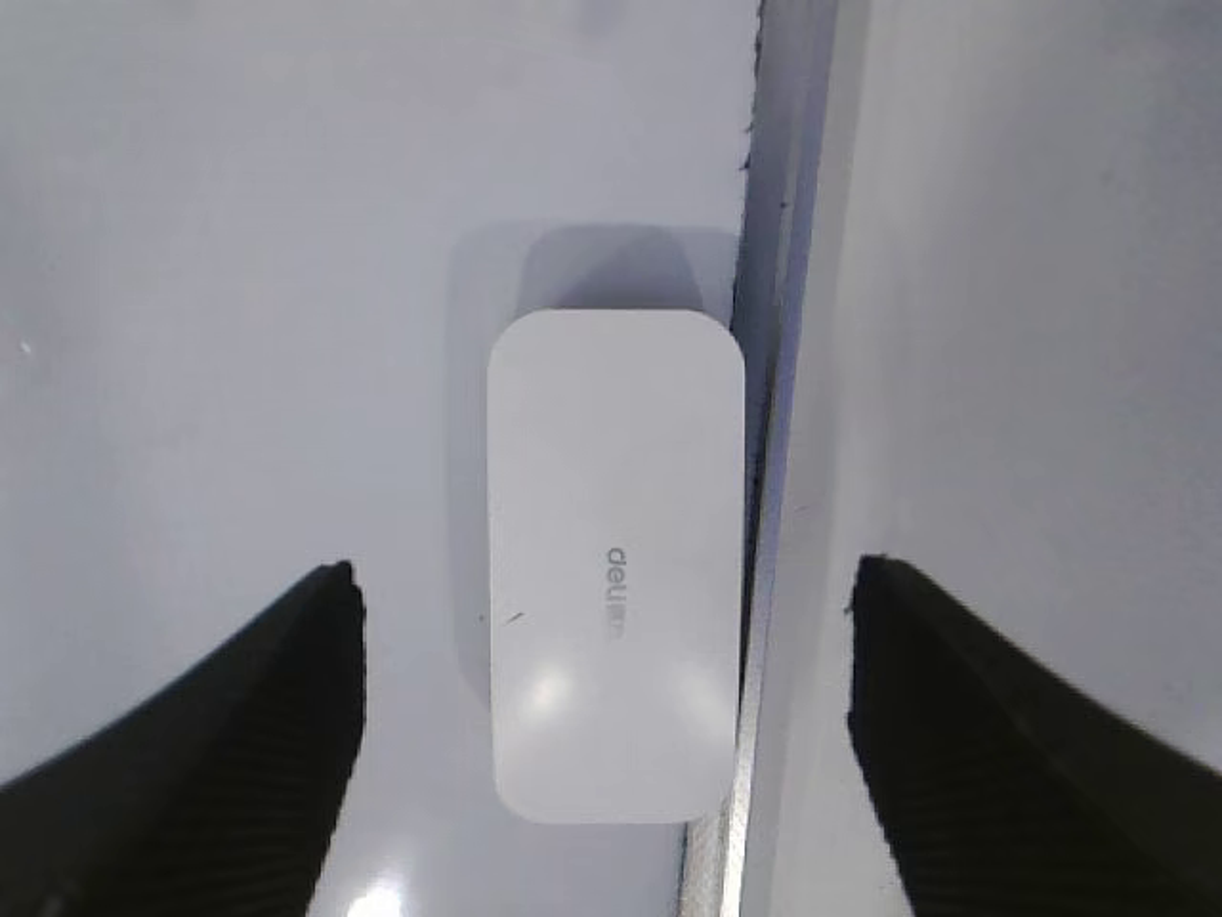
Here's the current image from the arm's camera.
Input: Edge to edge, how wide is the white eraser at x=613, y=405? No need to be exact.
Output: Maybe 6 cm.
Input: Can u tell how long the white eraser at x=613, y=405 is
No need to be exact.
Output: Looks like 13 cm.
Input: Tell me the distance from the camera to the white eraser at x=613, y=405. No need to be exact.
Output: 22 cm or so.
